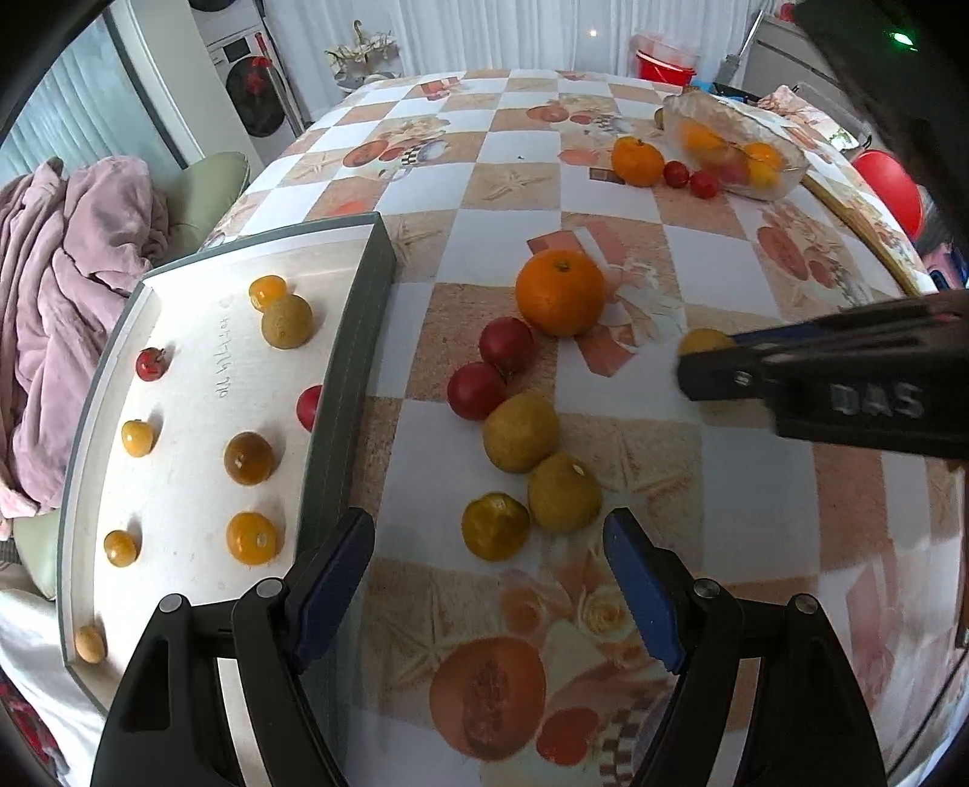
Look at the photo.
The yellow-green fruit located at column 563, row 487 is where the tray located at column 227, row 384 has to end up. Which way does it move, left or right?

right

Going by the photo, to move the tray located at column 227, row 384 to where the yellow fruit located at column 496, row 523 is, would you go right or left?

right

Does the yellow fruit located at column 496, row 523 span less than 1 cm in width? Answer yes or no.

no

